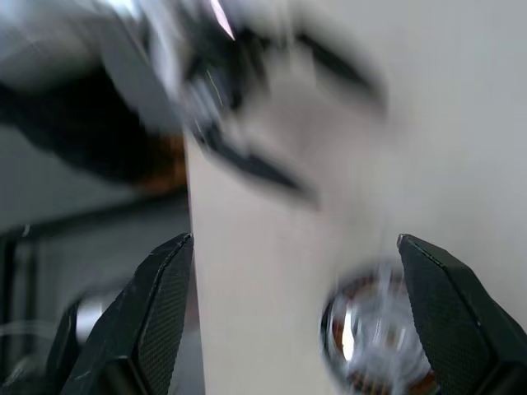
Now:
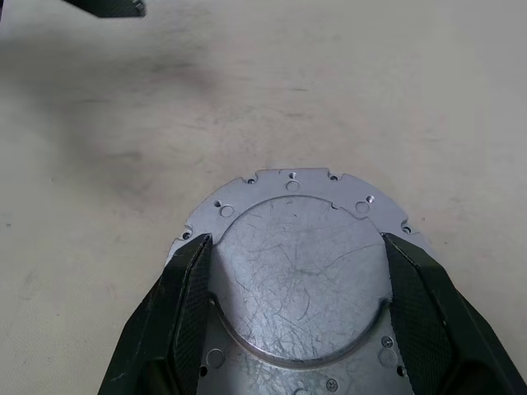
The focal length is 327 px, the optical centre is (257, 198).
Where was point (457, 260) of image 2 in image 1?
out of view
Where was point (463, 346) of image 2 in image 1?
on the gripper
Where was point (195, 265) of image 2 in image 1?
on the gripper
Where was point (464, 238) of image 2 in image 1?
out of view
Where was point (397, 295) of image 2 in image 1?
on the gripper
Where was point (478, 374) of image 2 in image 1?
on the gripper
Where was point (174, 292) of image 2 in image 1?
on the gripper
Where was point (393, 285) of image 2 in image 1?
on the gripper
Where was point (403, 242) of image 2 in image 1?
on the gripper
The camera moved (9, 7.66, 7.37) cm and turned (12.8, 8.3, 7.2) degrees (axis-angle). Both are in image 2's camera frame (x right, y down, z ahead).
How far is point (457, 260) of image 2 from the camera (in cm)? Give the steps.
Same point in image 1: out of view, so can't triangulate
Depth ≈ 14.2 cm
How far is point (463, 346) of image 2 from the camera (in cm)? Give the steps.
Same point in image 1: it moves with the camera, so can't triangulate
Depth ≈ 6.3 cm
